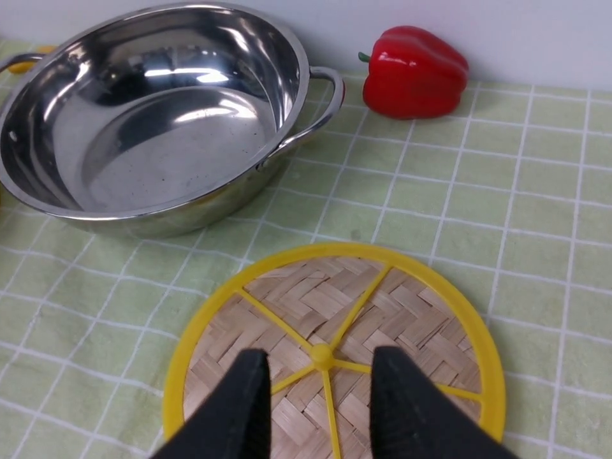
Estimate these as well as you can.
For this image, determine the depth of pixel (496, 381).
(A) 74.6 centimetres
(B) 34.6 centimetres

B

Estimate the depth separation of pixel (83, 85) relative to pixel (324, 184).
(A) 15.1 centimetres
(B) 8.1 centimetres

B

Looking at this photo, what's the depth of pixel (2, 333)?
(A) 45.0 centimetres
(B) 24.7 centimetres

A

Say the depth of pixel (600, 32).
(A) 46.8 centimetres
(B) 31.2 centimetres
(C) 13.9 centimetres
(D) 20.9 centimetres

A

